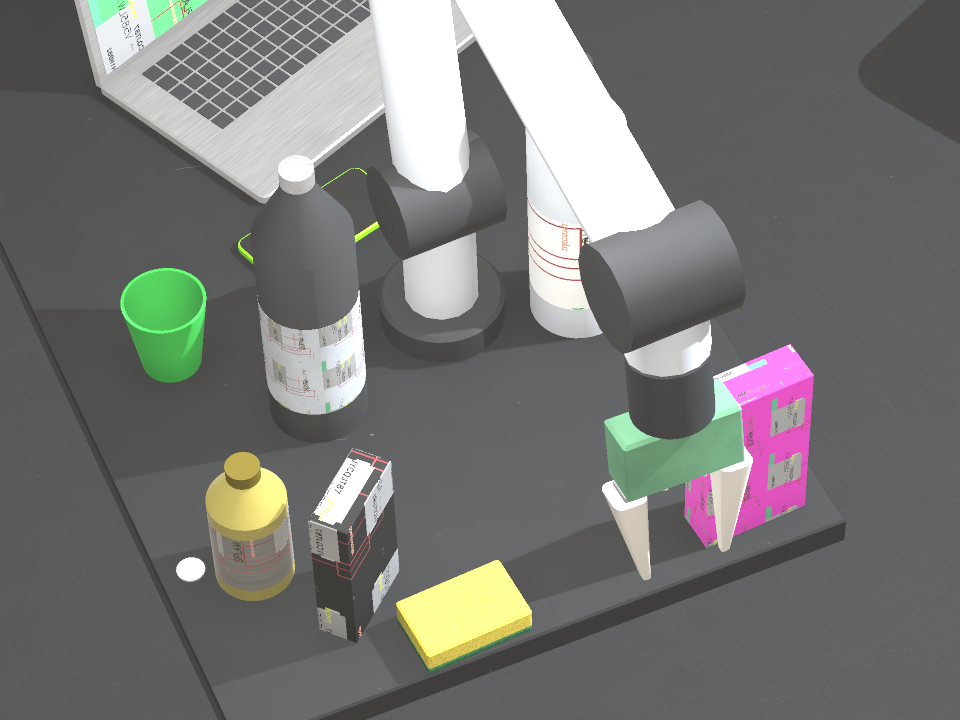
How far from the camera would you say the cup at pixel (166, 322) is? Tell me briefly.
Looks like 3.2 m.
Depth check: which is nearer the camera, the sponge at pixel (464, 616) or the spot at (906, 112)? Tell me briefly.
Closer: the sponge at pixel (464, 616)
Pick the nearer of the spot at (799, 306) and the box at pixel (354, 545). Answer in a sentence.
The closer one is the box at pixel (354, 545).
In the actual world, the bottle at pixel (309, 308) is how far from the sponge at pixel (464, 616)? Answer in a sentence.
It comes to 0.3 m.
